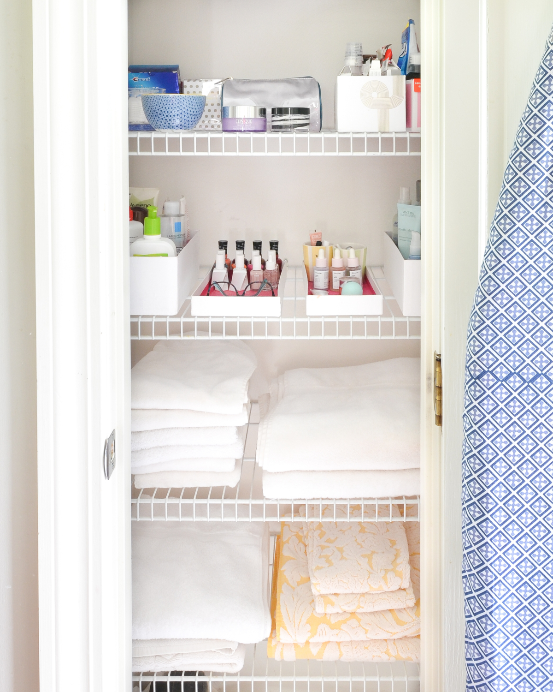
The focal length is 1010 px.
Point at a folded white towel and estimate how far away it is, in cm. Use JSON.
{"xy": [348, 414], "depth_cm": 203.5}
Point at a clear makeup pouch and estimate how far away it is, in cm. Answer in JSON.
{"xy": [276, 95], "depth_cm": 204.3}
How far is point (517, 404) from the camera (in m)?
1.534
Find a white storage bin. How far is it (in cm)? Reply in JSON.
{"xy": [238, 301], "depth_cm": 197.6}
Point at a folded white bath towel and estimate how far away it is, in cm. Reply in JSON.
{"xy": [340, 484], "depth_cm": 198.7}
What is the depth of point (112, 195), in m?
1.750
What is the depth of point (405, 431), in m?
1.979
